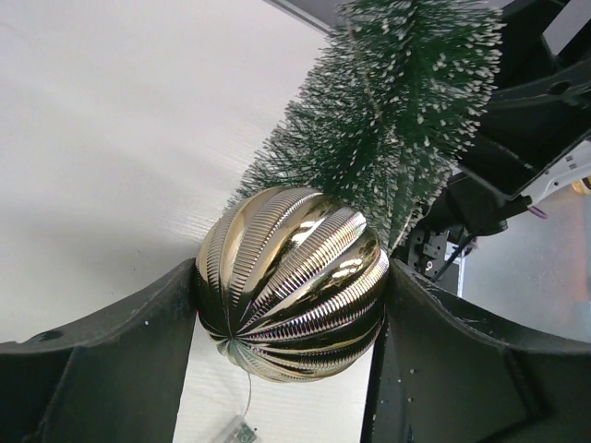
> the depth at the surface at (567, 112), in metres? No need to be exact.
0.18 metres
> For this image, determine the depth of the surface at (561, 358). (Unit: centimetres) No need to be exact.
5 centimetres
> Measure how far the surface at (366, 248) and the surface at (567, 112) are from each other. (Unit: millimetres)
141 millimetres
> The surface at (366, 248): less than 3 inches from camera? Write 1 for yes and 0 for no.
0
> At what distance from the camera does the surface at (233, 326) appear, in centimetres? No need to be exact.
12 centimetres
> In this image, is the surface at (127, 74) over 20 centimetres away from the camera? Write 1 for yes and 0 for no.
1
